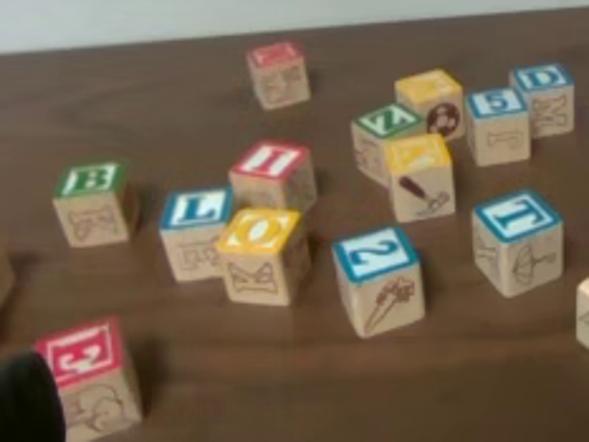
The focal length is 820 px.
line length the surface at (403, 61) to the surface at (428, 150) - 17.2 cm
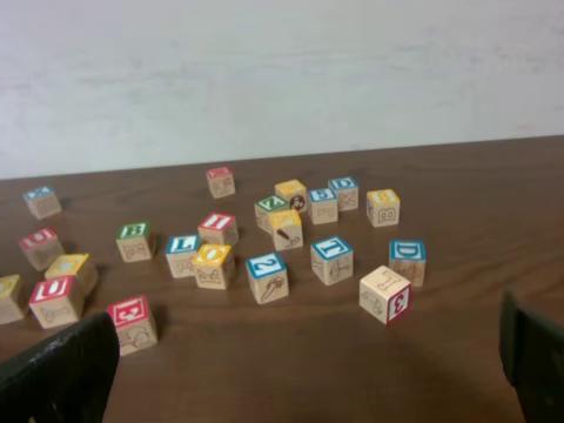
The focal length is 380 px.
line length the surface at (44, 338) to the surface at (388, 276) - 29.4 cm
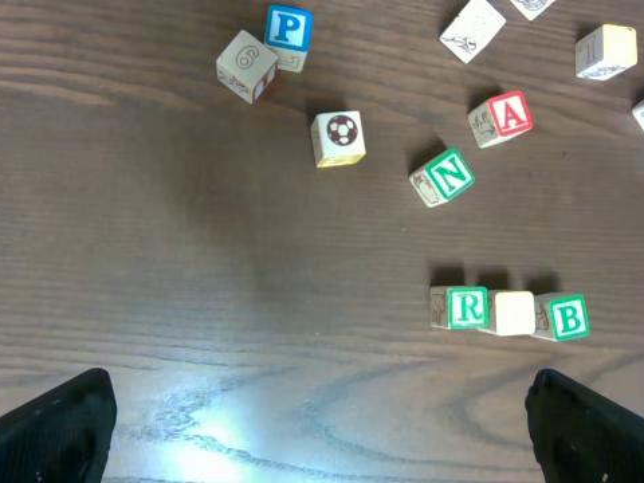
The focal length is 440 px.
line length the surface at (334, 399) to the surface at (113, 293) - 17.0 cm
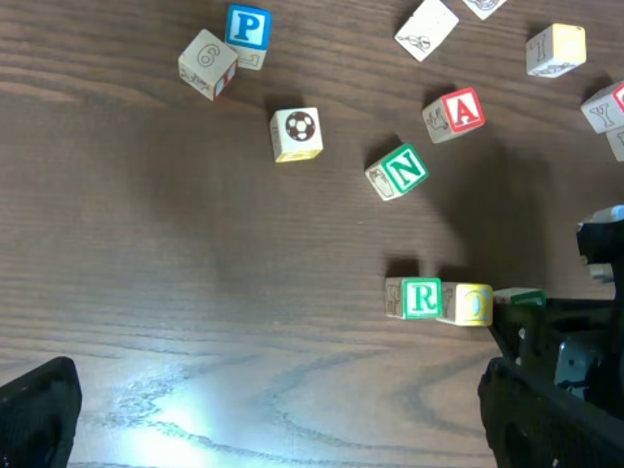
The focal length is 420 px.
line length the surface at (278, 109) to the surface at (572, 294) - 29.3 cm
